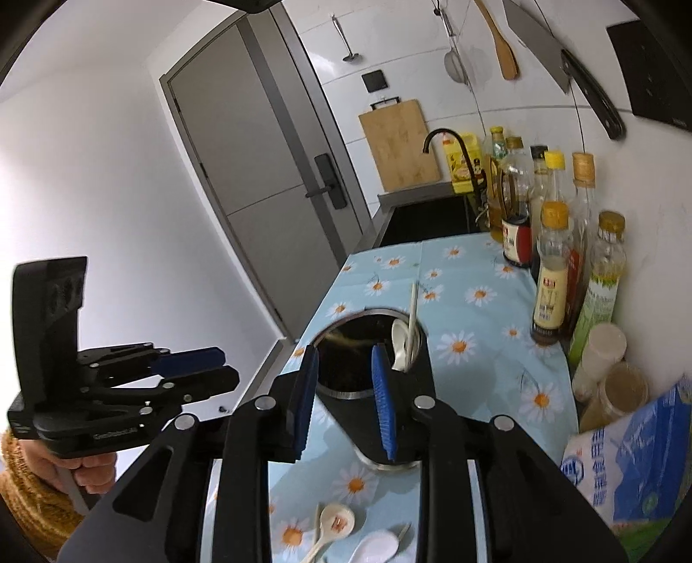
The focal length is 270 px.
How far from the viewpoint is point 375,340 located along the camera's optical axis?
10.38 inches

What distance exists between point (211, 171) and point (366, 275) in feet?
4.11

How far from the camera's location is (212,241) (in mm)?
1514

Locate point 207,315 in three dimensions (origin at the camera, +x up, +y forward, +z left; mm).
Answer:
(-200, 1428, 827)

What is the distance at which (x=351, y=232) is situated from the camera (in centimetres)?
132.4

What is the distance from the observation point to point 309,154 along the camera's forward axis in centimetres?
115.1

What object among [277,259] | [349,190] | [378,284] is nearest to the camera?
[378,284]

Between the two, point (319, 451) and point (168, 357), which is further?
point (319, 451)

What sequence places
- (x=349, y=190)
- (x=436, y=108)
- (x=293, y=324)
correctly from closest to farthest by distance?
(x=436, y=108)
(x=349, y=190)
(x=293, y=324)

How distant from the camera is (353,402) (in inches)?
6.83

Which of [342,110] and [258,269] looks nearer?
[342,110]

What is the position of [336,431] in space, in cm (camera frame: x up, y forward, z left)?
(-20.1, 31.9, 1.3)

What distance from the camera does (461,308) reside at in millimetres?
437

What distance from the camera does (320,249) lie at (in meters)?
1.44

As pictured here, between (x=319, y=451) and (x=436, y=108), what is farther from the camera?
(x=436, y=108)

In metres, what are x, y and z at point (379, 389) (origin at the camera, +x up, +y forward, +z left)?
(-0.042, 0.097, -0.013)

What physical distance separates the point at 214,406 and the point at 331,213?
1309 mm

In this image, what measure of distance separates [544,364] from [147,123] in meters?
1.93

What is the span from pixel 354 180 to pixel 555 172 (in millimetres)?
985

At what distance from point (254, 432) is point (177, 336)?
4.860 feet

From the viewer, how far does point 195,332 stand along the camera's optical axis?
1.34m

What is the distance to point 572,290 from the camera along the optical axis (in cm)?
24.8

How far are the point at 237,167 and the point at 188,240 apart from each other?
1.670 feet
